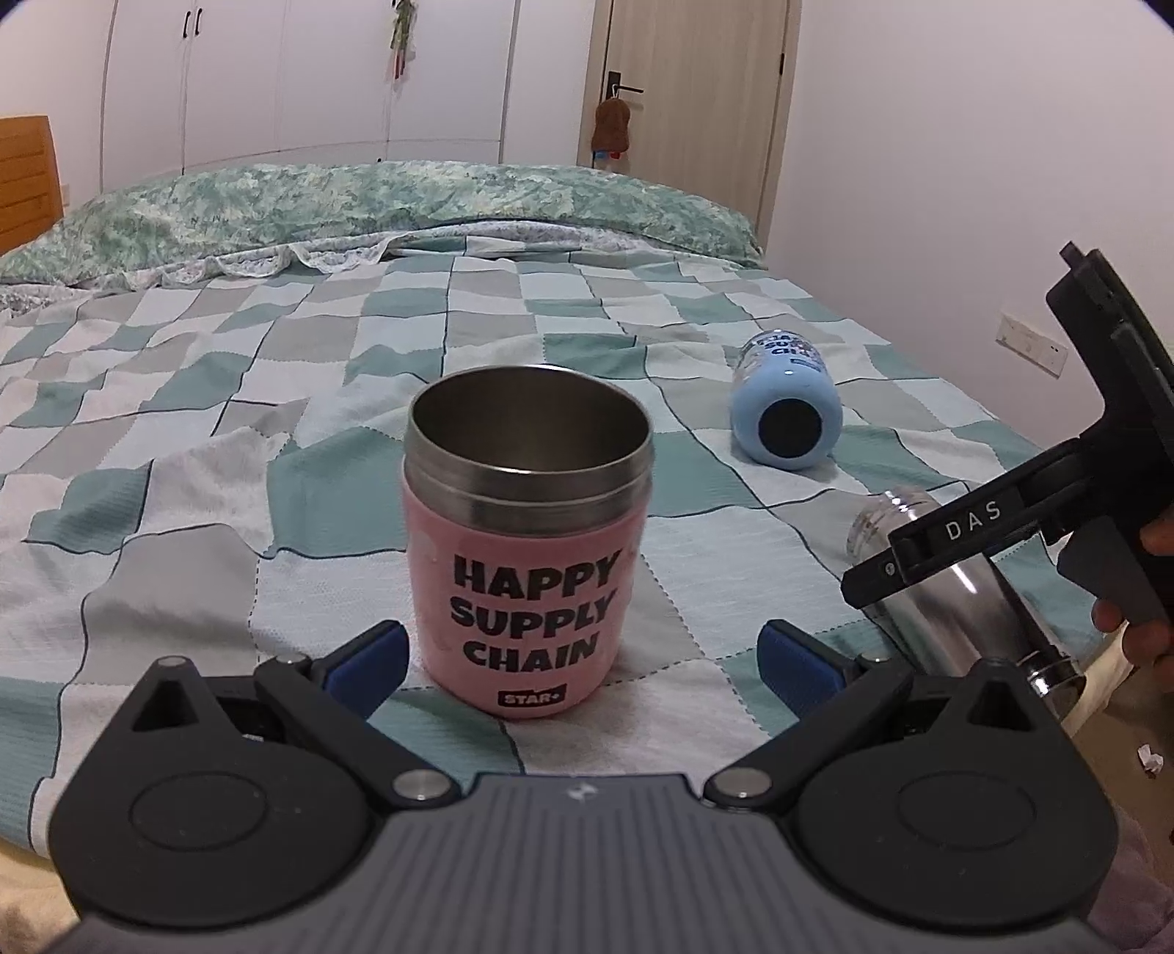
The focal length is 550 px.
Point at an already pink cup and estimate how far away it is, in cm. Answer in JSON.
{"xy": [572, 475], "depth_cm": 14.2}
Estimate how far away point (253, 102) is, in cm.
138.5
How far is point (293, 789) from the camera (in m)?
0.052
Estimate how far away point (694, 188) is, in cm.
206.0
